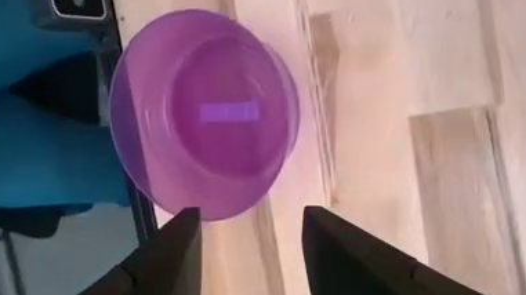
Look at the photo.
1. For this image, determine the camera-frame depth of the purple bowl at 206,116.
approx. 30.0 centimeters
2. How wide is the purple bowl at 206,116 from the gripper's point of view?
approx. 11.7 centimeters
